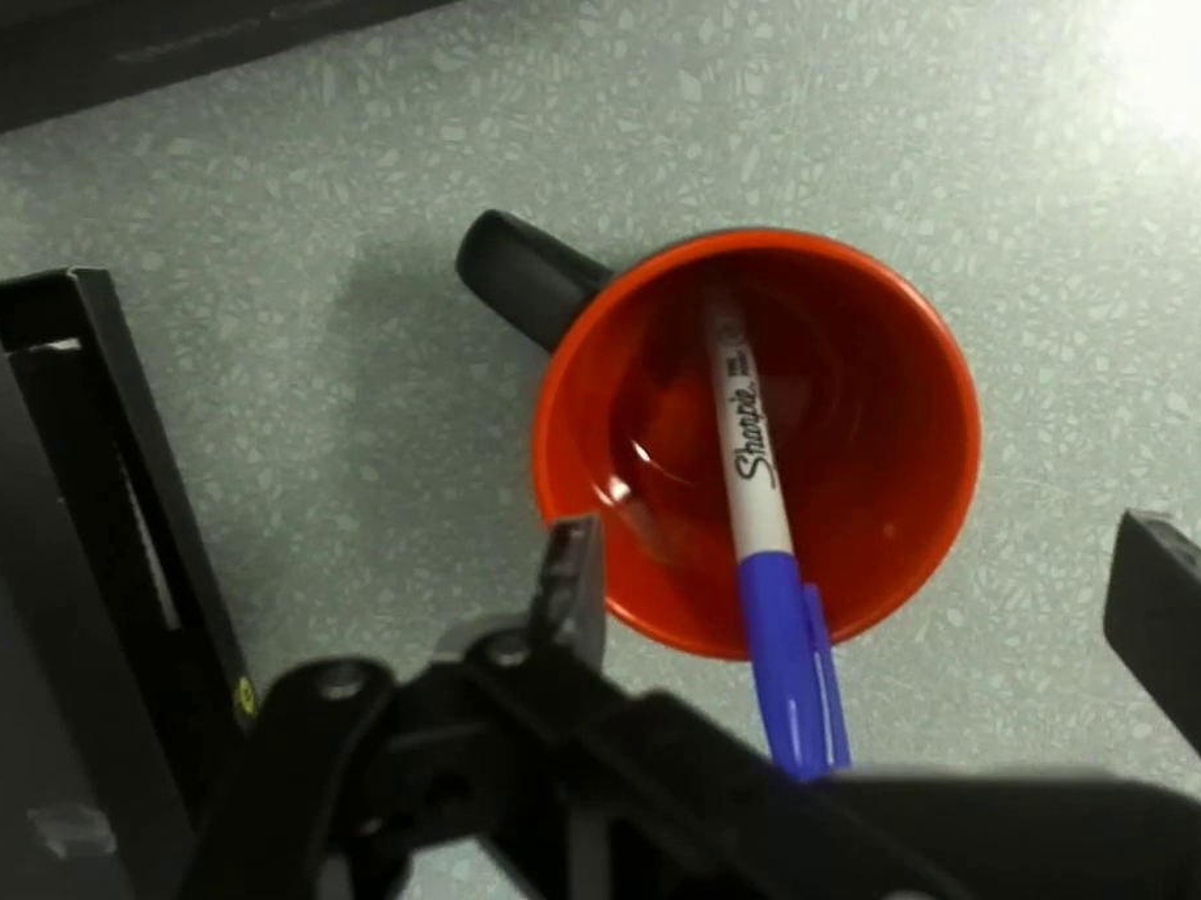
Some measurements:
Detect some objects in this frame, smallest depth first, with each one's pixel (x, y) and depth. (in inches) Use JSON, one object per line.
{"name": "blue sharpie marker", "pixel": [789, 641], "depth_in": 7.3}
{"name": "red and black mug", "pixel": [870, 400], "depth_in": 9.8}

